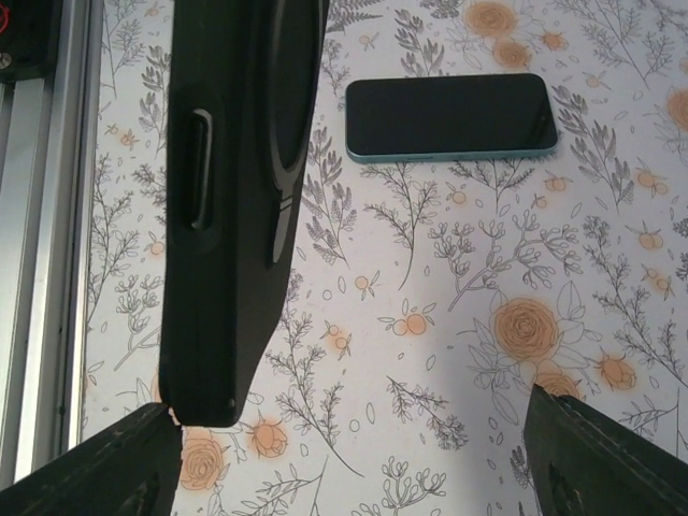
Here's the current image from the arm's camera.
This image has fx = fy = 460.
Query: Next, the distance between the surface at column 55, row 134 and the surface at column 541, row 258.
Result: About 13.9 in apart.
Query: Next, the distance between the surface at column 188, row 349 and the surface at column 400, row 228.
Result: About 9.2 in apart.
Query: Next, the distance between the surface at column 345, row 172 and the surface at column 547, row 247.
Result: About 5.6 in apart.
Query: What's the distance to the surface at column 55, row 134 from the camera position?
Result: Roughly 13.4 in.
Query: Say the depth of the surface at column 597, row 53.
Result: About 14.0 in.
Query: Tell me how far into the scene the surface at column 188, row 349 sits, measured from the camera.
Result: Estimated at 3.3 in.
